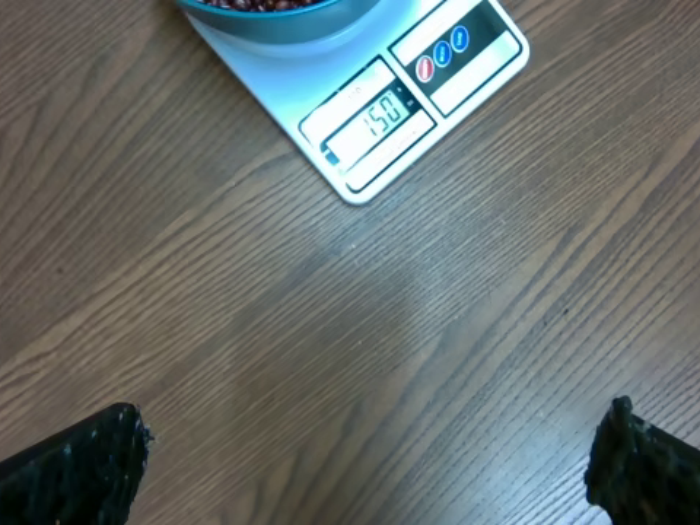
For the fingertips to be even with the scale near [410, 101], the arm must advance 23.5 centimetres.
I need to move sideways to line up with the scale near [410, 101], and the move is 2.1 centimetres to the right.
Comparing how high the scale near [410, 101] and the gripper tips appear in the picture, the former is higher.
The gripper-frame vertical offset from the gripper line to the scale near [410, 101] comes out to 3.4 centimetres up.
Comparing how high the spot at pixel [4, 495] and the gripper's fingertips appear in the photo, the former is lower.
